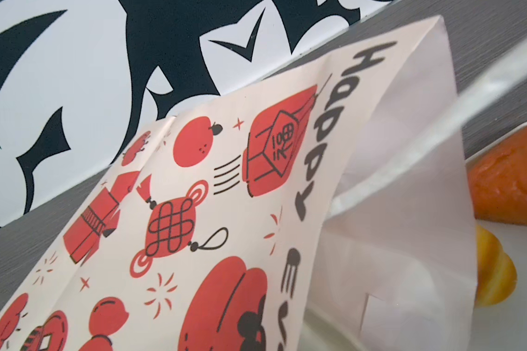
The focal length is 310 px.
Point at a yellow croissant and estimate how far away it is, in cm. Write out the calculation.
Location: (497, 272)
Opposite edges: (496, 238), (496, 303)
Apparent size = 303 − 238 = 65 px
Real size ≈ 4.3 cm
Distance from the camera = focal length × real size ÷ apparent size = 310 × 4.3 ÷ 65 = 20.5 cm
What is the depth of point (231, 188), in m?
0.163
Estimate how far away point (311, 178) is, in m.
0.089
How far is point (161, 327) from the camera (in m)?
0.145
